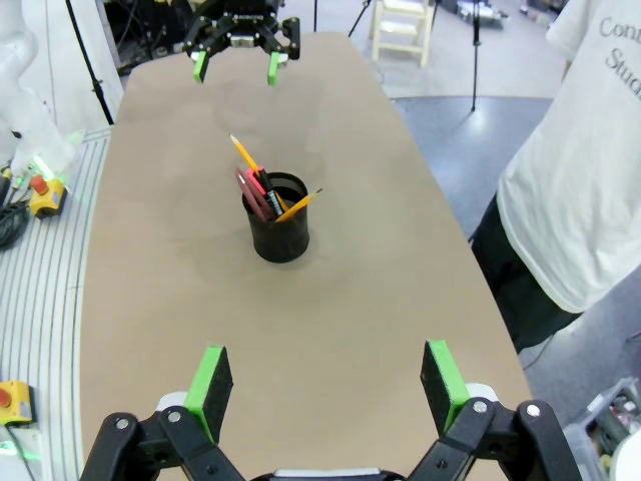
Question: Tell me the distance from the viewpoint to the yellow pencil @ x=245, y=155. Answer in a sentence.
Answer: It's roughly 43.9 cm from the lens.

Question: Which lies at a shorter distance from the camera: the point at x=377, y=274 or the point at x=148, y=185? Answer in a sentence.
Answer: The nearer one is the point at x=377, y=274.

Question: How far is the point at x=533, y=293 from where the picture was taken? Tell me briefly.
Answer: 65.5 cm or so.

